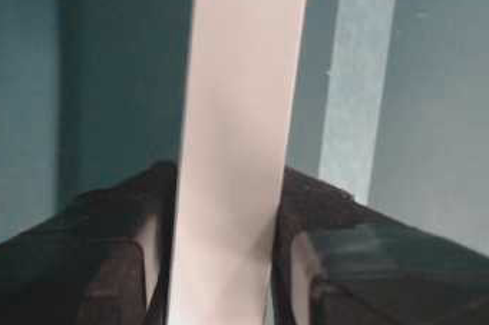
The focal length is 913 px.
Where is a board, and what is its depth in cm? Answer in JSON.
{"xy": [259, 14], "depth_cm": 12.6}
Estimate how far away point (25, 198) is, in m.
0.21
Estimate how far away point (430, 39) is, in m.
0.20
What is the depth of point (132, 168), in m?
0.21
